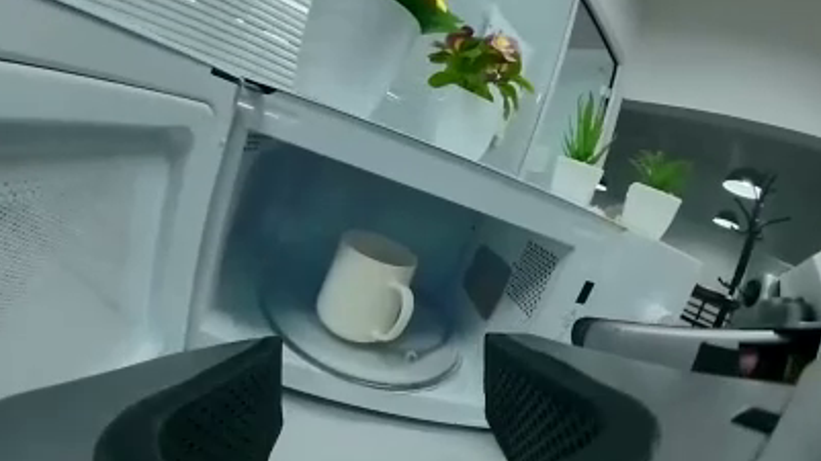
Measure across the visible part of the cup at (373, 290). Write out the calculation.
Actual size ≈ 8.6 cm
Edge pixels: (326, 275), (412, 304)
Apparent size = √((412 − 326)² + (304 − 275)²) = 91 px
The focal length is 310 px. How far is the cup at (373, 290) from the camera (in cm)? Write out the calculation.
Distance = focal length × actual size ÷ apparent size = 310 × 8.6 ÷ 91 = 29.3 cm
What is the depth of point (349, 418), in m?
0.246
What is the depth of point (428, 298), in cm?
45.2
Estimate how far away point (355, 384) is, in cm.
23.6
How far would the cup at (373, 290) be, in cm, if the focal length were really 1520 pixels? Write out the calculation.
Distance = focal length × actual size ÷ apparent size = 1520 × 8.6 ÷ 91 = 143.6 cm
